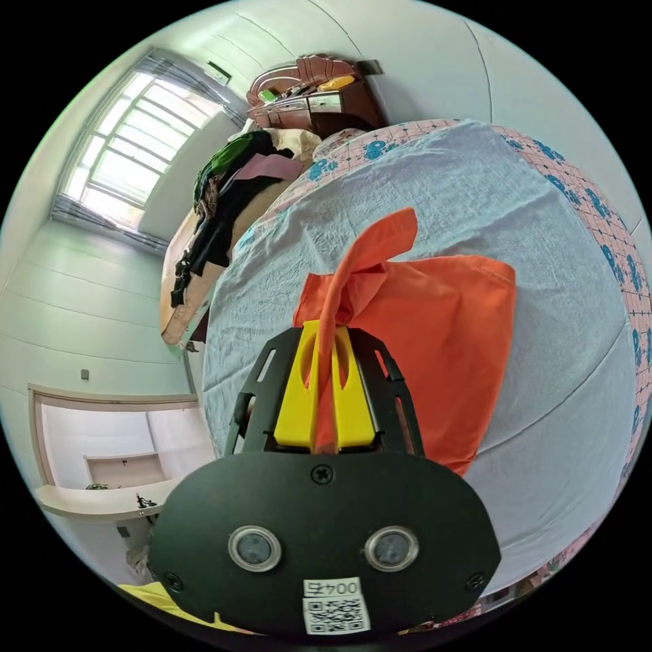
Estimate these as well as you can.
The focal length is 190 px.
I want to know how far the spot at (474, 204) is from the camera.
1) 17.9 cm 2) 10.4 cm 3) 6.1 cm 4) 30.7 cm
1) 17.9 cm

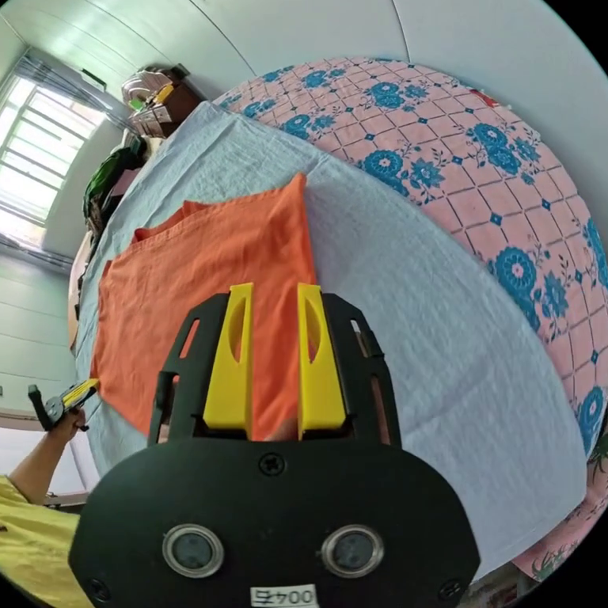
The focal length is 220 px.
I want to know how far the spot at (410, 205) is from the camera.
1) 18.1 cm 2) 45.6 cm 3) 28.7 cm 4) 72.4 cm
1) 18.1 cm

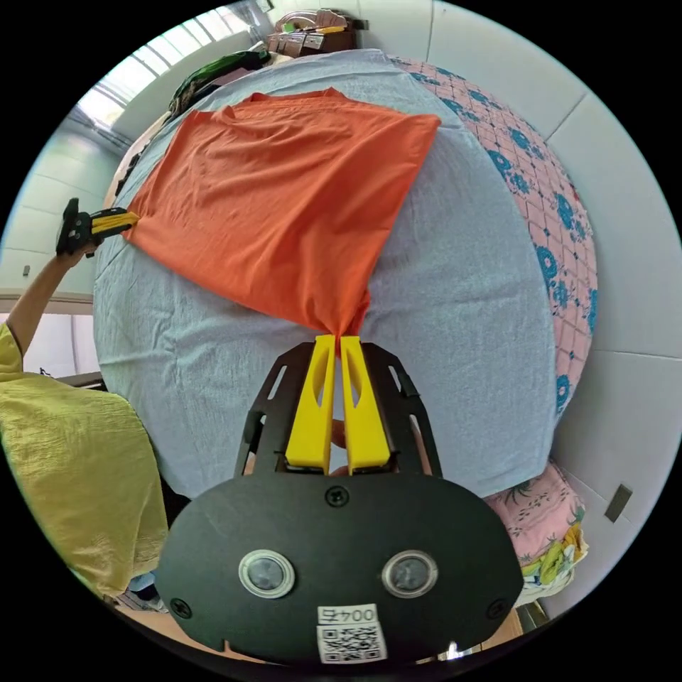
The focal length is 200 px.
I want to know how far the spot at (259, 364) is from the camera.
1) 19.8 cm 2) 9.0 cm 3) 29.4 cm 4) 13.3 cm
1) 19.8 cm

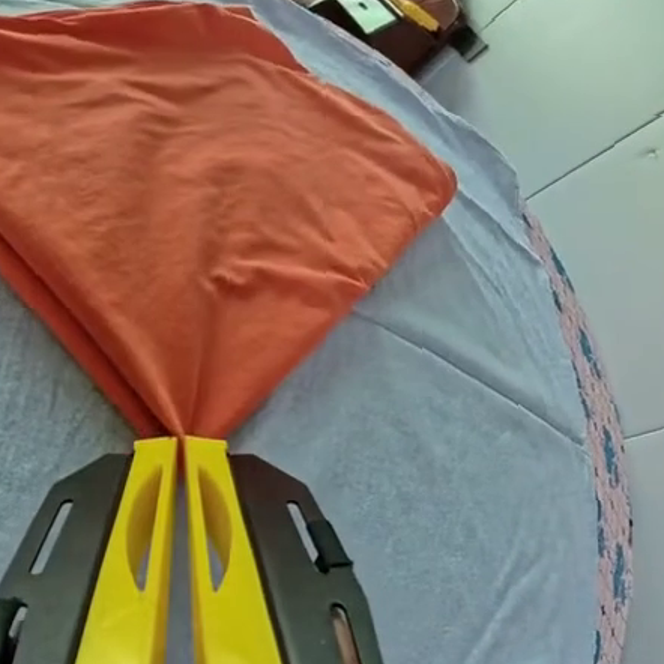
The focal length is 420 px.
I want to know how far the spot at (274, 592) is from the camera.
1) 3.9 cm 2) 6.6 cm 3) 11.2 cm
2) 6.6 cm

